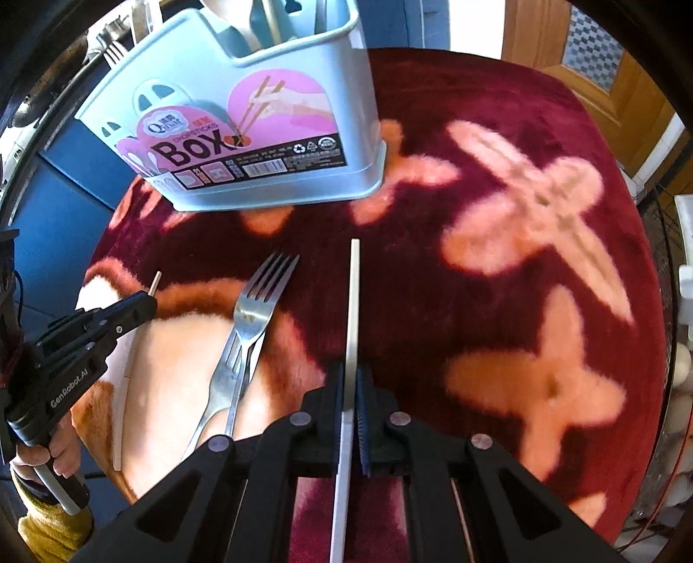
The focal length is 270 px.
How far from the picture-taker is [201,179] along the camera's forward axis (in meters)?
0.146

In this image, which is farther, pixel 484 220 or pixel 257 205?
pixel 257 205

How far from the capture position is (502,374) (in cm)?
10.3

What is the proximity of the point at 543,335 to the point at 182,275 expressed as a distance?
22.3cm

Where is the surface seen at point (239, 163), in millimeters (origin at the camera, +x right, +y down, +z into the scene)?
(-63, -80, 130)

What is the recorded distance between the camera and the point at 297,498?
10.5 centimetres

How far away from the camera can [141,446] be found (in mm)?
129

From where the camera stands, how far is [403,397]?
11.1cm

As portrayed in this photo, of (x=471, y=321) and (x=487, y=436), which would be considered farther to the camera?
(x=471, y=321)

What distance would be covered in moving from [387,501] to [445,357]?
0.243 ft

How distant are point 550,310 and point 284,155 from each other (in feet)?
0.534

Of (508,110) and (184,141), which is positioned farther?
(508,110)

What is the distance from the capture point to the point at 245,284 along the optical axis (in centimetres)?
14.6

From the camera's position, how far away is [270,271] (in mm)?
141

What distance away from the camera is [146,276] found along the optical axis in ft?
0.559

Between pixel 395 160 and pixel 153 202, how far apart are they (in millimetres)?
245

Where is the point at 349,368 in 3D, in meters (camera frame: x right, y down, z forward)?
(0.001, 0.030, 0.115)
